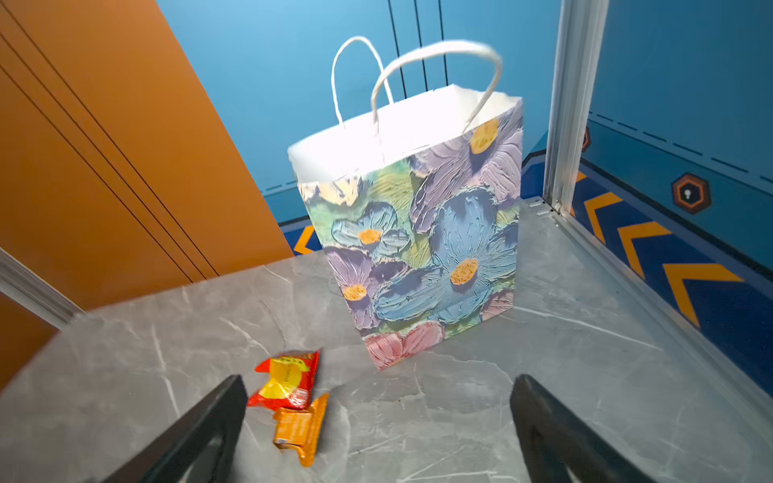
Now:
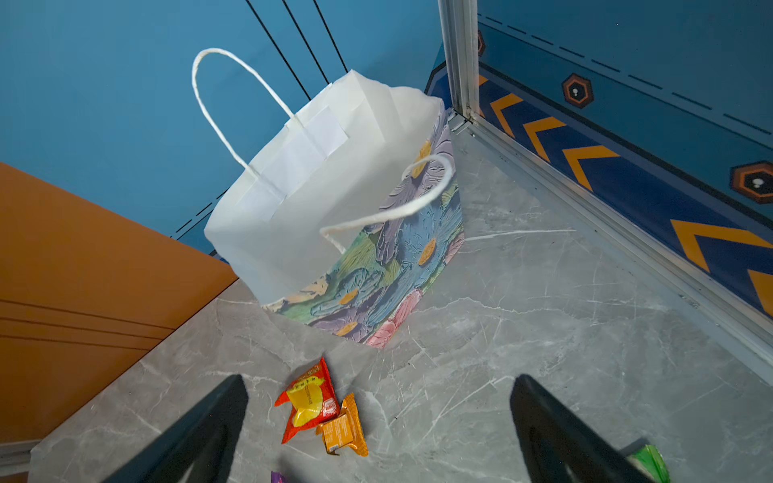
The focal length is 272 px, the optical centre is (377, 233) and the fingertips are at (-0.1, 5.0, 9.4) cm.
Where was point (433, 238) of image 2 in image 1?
[475, 260]
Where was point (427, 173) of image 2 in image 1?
[488, 164]
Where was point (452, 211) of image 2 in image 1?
[505, 245]
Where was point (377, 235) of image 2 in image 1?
[419, 182]
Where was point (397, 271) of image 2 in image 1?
[426, 259]
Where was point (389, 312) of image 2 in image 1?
[401, 319]
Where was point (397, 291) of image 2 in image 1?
[419, 293]
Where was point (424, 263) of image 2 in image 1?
[456, 286]
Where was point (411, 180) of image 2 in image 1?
[469, 152]
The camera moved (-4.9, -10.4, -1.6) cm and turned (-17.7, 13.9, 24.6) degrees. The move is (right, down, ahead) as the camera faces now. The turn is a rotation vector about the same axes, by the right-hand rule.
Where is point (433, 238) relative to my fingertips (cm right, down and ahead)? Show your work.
Same point in image 1: (475, 260)
Lens distortion: small
Without the rotation = (475, 260) rotated by (17.7, -13.9, -24.6) degrees = (393, 149)
Parallax in y = 149 − 238 = -89 px
Pixels from centre = 149 − 233 = -84 px
Depth = (focal length × move down − pixels from centre × move ahead) / parallax = (272 × (-10.4) − (-84) × (-1.6)) / (-89) = (-2828.8 − 134.4) / (-89) = -2963.2 / (-89) = 33.3 cm
Right of the camera = (x − centre x) × depth / focal length = (433 − 377) × 33.3 / 272 = 6.9 cm
Down from the camera = (y − centre y) × depth / focal length = (238 − 233) × 33.3 / 272 = 0.6 cm
From the fingertips = (right, down, depth) − fingertips = (6.9, 0.6, 33.3) − (-0.1, 5.0, 9.4) = (7.0, -4.4, 23.9) cm
Is that point where the fingertips would close? no
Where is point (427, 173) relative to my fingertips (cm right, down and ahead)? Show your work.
Same point in image 1: (488, 164)
Lens distortion: small
Without the rotation = (488, 164) rotated by (17.7, -13.9, -24.6) degrees = (369, 41)
Parallax in y = 41 − 173 = -132 px
Pixels from centre = 41 − 233 = -192 px
Depth = (focal length × move down − pixels from centre × move ahead) / parallax = (272 × (-10.4) − (-192) × (-1.6)) / (-132) = (-2828.8 − 307.2) / (-132) = -3136 / (-132) = 23.8 cm
Right of the camera ≈ 4.4 cm
Down from the camera ≈ -5.0 cm
From the fingertips = (right, down, depth) − fingertips = (4.4, -5.0, 23.8) − (-0.1, 5.0, 9.4) = (4.5, -10.0, 14.4) cm
Is that point where the fingertips would close? no
